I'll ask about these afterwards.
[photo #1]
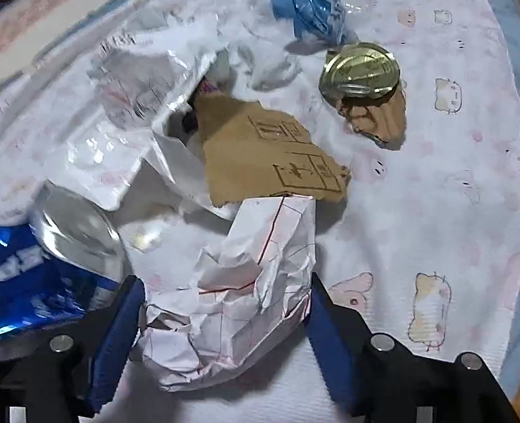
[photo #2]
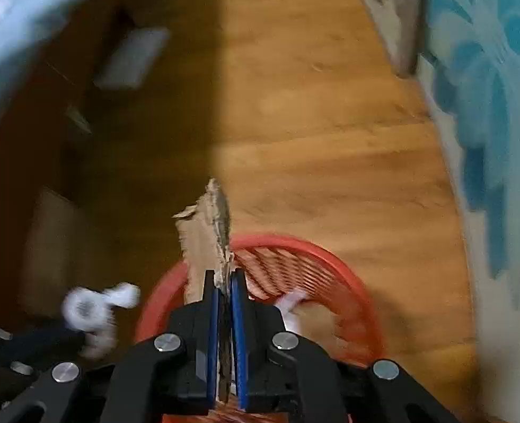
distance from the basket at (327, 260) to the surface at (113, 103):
32 inches
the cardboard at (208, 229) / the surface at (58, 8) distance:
19 inches
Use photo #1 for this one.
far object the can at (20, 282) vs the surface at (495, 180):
the surface at (495, 180)
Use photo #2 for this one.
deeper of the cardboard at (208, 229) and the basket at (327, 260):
the basket
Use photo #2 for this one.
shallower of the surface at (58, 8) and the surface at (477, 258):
the surface at (58, 8)
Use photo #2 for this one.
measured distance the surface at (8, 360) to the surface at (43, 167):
15 inches
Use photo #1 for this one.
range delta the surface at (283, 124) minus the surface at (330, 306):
3 inches
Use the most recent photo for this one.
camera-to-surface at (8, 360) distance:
5 inches
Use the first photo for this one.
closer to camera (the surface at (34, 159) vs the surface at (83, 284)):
the surface at (83, 284)
